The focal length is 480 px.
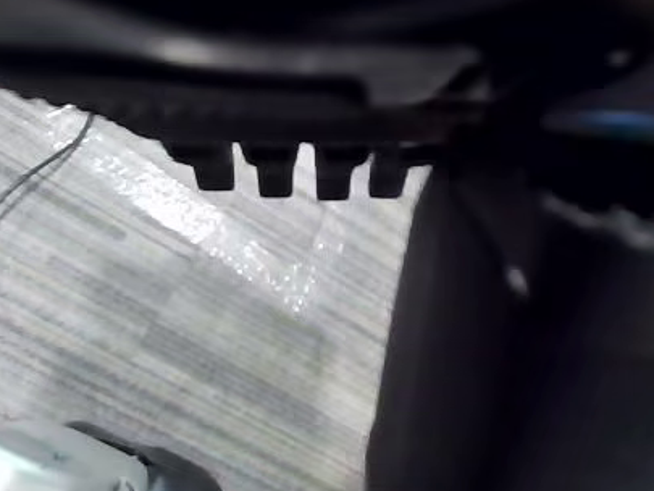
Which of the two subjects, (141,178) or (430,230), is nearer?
(430,230)

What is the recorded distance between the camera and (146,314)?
58.8 centimetres

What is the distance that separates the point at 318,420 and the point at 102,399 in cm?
27.3

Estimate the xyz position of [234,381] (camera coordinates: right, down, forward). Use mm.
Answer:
(-117, 175, 618)

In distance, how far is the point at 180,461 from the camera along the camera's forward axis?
1.794 ft

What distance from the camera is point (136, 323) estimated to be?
582 millimetres

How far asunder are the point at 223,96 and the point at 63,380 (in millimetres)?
578

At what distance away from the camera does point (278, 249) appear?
2.250ft

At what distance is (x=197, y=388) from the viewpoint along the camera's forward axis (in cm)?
59.7

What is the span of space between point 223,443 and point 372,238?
36.2 cm

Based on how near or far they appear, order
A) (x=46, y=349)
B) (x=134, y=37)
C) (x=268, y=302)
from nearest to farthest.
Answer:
(x=134, y=37) → (x=46, y=349) → (x=268, y=302)

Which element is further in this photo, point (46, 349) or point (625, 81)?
point (46, 349)

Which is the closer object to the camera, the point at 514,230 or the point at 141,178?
the point at 514,230

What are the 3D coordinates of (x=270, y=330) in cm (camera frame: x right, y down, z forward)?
(-7.7, 11.6, 65.4)

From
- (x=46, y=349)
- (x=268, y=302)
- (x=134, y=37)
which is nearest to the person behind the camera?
(x=134, y=37)

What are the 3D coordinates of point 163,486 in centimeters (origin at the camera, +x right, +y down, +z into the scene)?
(-17.1, 25.3, 51.3)

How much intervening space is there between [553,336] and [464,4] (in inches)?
1.30

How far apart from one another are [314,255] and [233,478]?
305 mm

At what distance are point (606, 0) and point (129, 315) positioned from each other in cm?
60.6

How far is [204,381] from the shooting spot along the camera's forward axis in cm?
60.2

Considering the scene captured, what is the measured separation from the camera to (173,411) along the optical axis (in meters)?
0.580

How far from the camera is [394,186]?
11.5 centimetres

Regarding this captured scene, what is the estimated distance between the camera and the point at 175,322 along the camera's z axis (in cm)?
60.2
